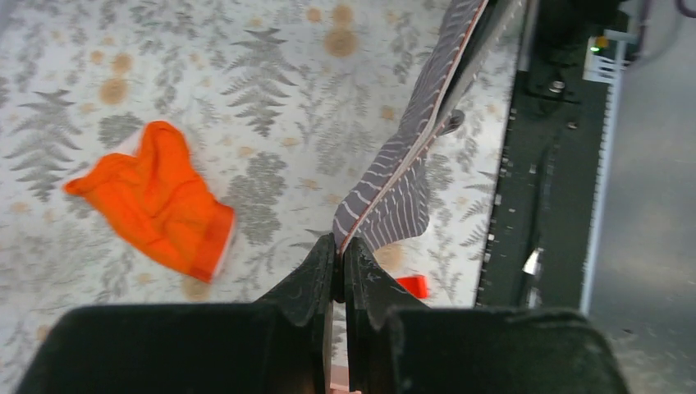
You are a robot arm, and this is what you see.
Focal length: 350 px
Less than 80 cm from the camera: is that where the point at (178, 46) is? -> yep
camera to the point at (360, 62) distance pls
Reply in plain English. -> I'd say 47.0 cm.
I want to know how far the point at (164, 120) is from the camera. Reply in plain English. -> Around 46.6 cm.
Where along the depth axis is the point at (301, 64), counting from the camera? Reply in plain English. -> Its depth is about 47.2 cm.
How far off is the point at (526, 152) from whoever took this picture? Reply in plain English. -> 44.7 cm from the camera.
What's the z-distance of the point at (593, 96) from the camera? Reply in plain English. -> Somewhere near 45.2 cm.
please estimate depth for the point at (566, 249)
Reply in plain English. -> The point at (566, 249) sits about 42.6 cm away.
